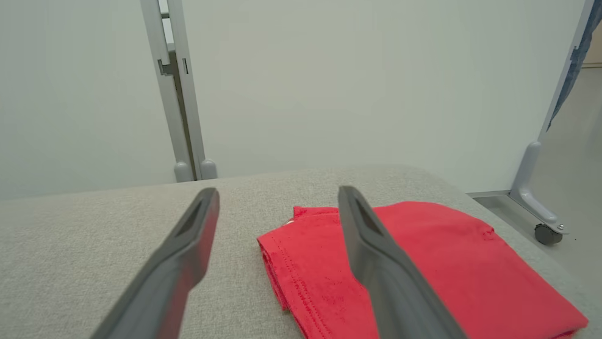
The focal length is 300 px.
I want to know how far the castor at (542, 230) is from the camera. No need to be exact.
0.90 m
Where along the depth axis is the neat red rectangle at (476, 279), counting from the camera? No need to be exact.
0.26 m
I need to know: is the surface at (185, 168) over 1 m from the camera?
no
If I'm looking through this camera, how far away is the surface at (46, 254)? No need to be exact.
0.29 m
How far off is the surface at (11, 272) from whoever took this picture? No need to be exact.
0.26 m
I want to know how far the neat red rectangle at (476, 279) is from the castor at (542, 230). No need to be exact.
0.84 m
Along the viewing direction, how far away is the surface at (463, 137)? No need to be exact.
0.91 m
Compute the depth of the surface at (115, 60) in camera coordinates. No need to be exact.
0.65 m
